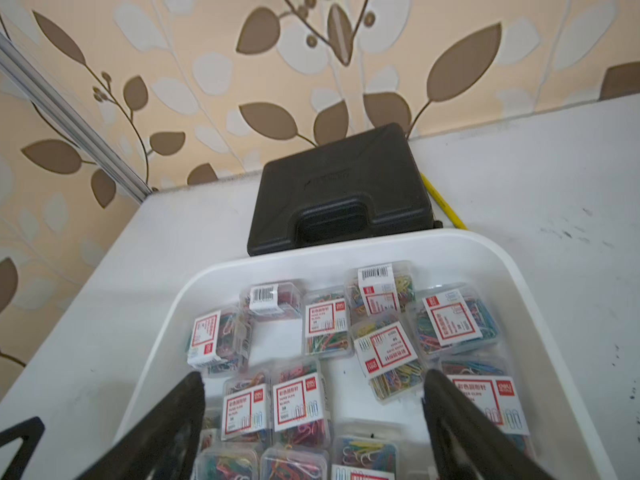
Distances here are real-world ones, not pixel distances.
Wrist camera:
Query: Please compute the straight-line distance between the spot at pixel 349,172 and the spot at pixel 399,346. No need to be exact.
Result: Straight line: 21 centimeters.
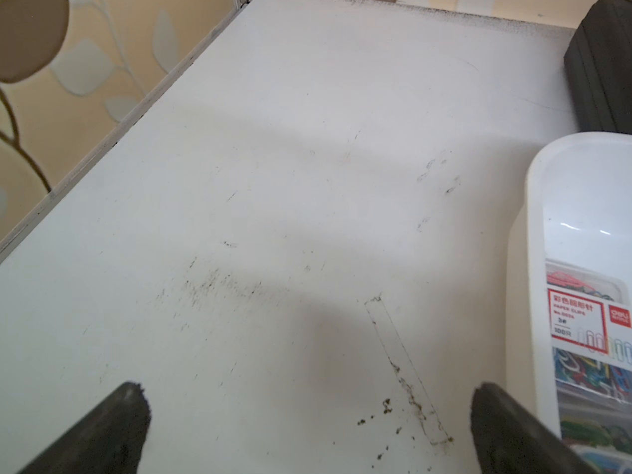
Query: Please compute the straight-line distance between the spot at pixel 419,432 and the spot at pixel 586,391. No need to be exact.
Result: Straight line: 9 centimeters.
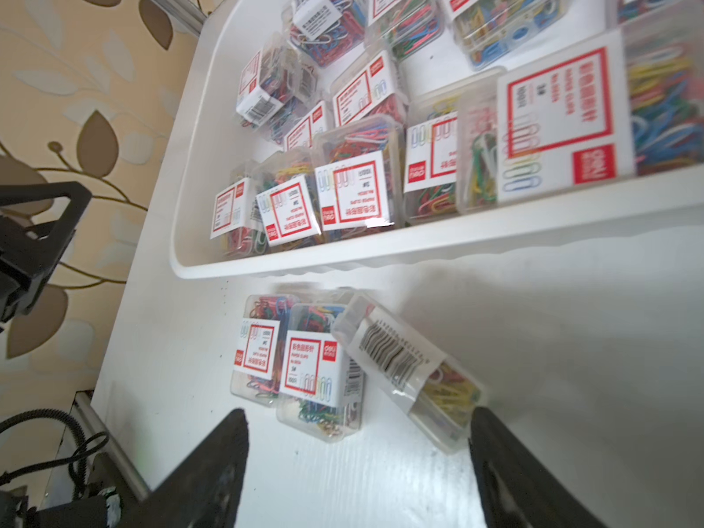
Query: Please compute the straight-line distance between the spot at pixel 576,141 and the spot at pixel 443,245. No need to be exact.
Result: Straight line: 5 centimeters.
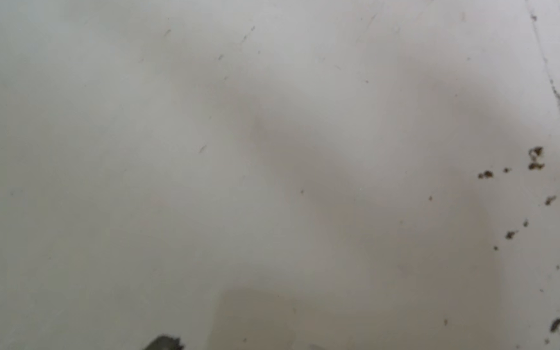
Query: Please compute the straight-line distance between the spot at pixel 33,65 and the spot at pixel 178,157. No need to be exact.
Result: Straight line: 5 centimeters.
